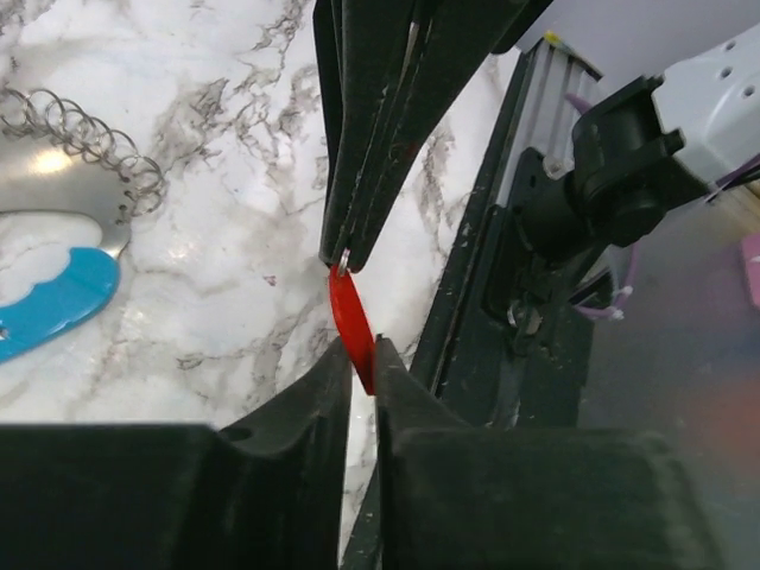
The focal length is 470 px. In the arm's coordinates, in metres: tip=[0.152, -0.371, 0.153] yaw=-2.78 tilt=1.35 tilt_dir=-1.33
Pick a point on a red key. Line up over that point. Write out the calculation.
Red key: pixel (352, 323)
Going straight down, the gripper lands at: (363, 349)
Offset right in the picture ≈ -0.010 m
Offset up in the picture ≈ 0.002 m
Picture right, in the arm's axes = (cos(yaw), sin(yaw)) = (cos(-2.78), sin(-2.78)) = (-0.935, -0.354)
Picture up, in the arm's axes = (-sin(yaw), cos(yaw)) = (0.354, -0.935)
Move = offset right × picture right + offset up × picture up = -0.010 × (-0.935, -0.354) + 0.002 × (0.354, -0.935) = (0.010, 0.002) m
New position = tip + move = (0.152, -0.371) + (0.010, 0.002) = (0.162, -0.369) m
Length of the move = √(0.010² + 0.002²) = 0.010 m
Lined up already (within 0.02 m)? 0.010 < 0.02, so yes
